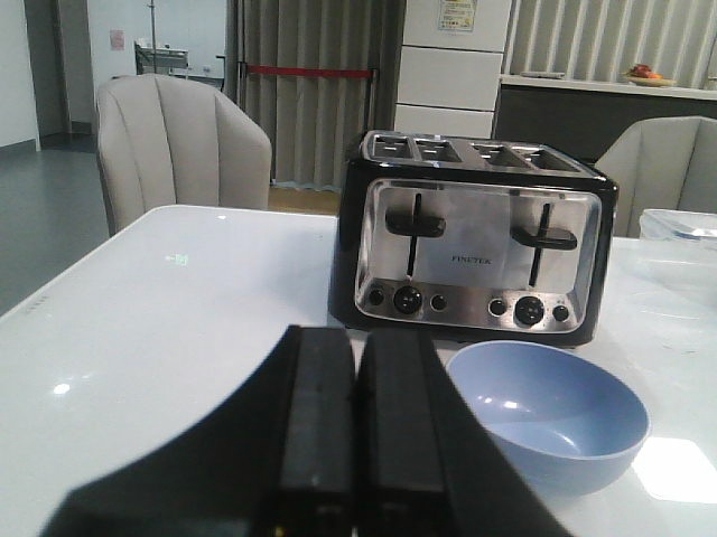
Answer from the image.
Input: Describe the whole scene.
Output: A black and silver toaster and a blue bowl sit on a glossy white table, with the dark gripper reaching in from the bottom. Pale upholstered chairs stand around the table. Behind them are curtains, white drawers or panels, and a counter holding a plate of what looks like fruit.
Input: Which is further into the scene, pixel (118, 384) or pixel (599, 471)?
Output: Pixel (118, 384) is deeper.
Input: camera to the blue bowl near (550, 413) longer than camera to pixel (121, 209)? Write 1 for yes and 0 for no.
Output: 0
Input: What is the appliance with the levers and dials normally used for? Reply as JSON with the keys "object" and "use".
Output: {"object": "toaster", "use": "toasting slices of bread"}
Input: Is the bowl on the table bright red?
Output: No, the bowl is blue.
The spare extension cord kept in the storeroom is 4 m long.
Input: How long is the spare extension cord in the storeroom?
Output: The spare extension cord is 4 m long.
